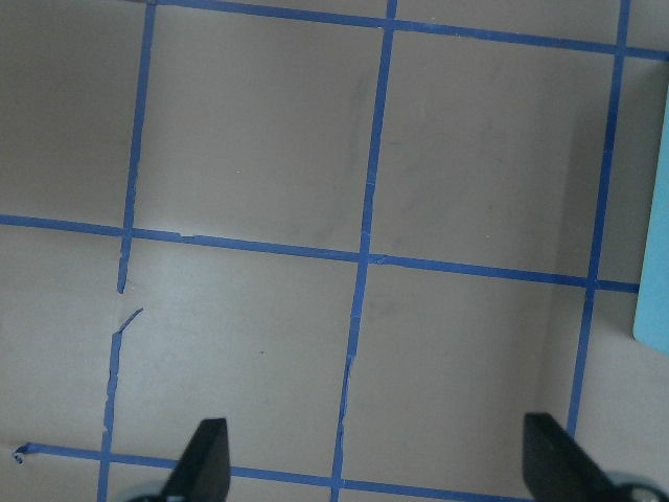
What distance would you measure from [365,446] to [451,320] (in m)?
0.160

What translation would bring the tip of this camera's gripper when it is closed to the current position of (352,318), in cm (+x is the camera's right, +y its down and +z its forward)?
(0.2, 1.4, 34.4)

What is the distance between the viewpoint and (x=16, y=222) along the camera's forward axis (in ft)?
1.647

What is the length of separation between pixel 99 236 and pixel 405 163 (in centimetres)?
32.5

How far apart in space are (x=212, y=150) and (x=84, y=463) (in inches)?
14.20

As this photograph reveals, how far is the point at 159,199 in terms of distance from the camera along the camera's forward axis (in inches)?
19.69

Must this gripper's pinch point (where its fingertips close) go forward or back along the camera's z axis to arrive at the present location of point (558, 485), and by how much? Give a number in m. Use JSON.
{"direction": "back", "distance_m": 0.037}

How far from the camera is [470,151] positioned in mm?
495

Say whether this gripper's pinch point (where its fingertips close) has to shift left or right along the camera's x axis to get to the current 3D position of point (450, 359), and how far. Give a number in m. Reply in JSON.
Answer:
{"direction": "right", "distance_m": 0.103}

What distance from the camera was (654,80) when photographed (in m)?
0.490

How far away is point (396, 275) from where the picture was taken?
1.645 ft

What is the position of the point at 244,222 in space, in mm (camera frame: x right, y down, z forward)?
(-100, -26, 500)

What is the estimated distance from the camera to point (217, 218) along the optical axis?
0.500 m

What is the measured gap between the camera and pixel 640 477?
50.8cm

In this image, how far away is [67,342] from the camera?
1.664 ft

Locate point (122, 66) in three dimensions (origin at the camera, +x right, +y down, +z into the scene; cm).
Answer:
(-22.3, -18.6, 49.4)

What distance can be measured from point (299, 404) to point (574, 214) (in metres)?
0.346

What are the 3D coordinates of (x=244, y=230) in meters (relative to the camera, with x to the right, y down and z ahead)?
(-0.100, -0.018, 0.501)

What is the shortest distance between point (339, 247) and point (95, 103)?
0.956 feet

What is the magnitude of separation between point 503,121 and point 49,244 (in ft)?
1.595

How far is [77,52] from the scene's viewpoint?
1.620ft

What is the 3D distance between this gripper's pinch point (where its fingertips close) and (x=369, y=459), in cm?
38.7
